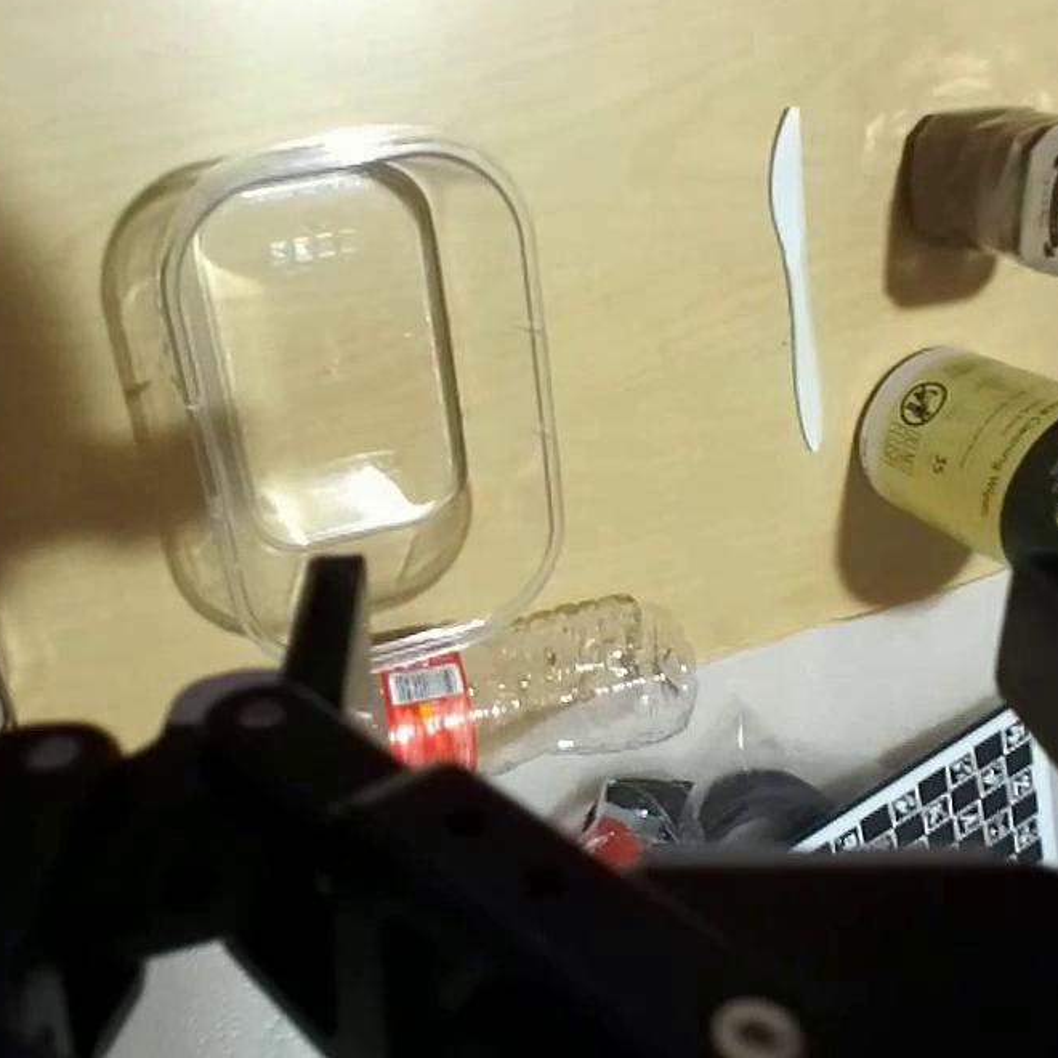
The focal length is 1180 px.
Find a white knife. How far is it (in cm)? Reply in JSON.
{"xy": [791, 214], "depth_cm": 52.8}
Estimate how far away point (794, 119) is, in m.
0.513
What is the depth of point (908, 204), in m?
0.546
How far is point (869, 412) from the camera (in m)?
0.577
